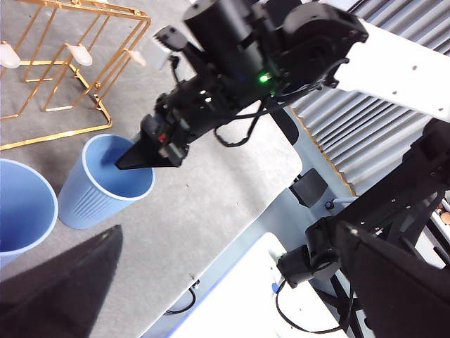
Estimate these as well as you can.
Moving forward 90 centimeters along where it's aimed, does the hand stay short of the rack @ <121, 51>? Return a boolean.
False
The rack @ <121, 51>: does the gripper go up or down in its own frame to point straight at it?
Up.
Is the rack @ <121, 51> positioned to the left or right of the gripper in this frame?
Left.
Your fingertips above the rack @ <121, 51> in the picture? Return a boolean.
False.
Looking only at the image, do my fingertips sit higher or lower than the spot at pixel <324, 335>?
Higher.
